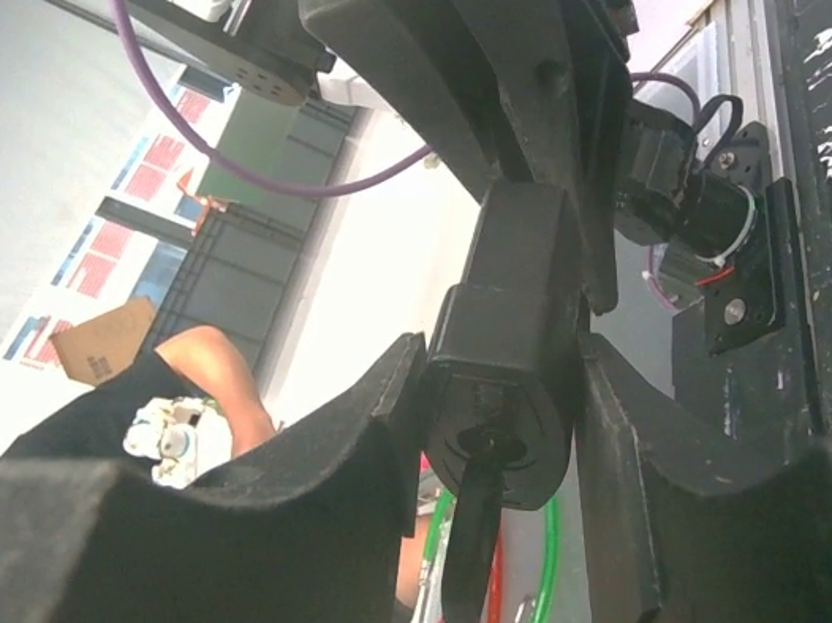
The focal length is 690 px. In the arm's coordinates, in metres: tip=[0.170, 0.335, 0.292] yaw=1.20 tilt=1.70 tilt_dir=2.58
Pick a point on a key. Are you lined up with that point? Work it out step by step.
Key: at (473, 541)
Spot straight below the gripper: right of the picture
Error right in the picture ≈ -0.002 m
Error up in the picture ≈ -0.046 m
Picture right, in the arm's axes = (cos(yaw), sin(yaw)) = (cos(1.20), sin(1.20)) = (0.362, 0.932)
Picture up, in the arm's axes = (-sin(yaw), cos(yaw)) = (-0.932, 0.362)
Move = error right × picture right + error up × picture up = -0.002 × (0.362, 0.932) + (-0.046) × (-0.932, 0.362) = (0.042, -0.019) m
New position = tip + move = (0.170, 0.335) + (0.042, -0.019) = (0.212, 0.316) m
Distance to move = √(0.042² + (-0.019)²) = 0.046 m
Lined up (within 0.02 m)? 0.046 ≥ 0.02, so no
